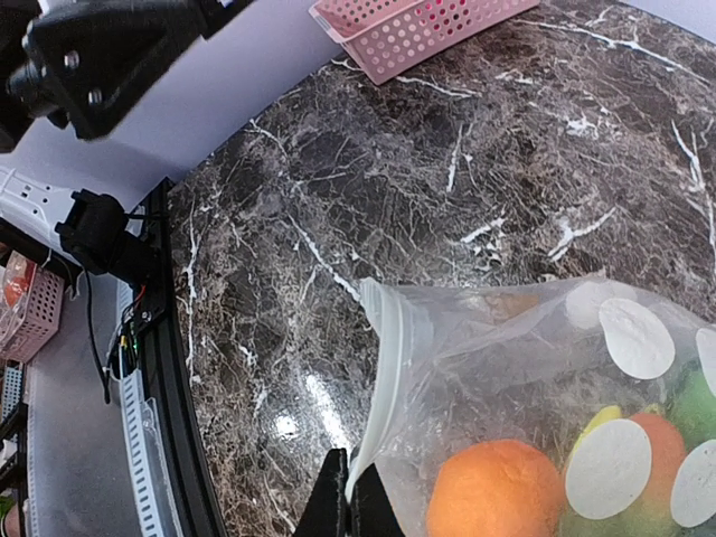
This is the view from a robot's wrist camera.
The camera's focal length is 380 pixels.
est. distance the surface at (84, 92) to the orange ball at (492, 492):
26.6 cm
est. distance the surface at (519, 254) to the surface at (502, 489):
17.3 cm
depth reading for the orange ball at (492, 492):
15.3 cm
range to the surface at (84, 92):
13.1 cm
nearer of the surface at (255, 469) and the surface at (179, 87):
The surface at (255, 469)
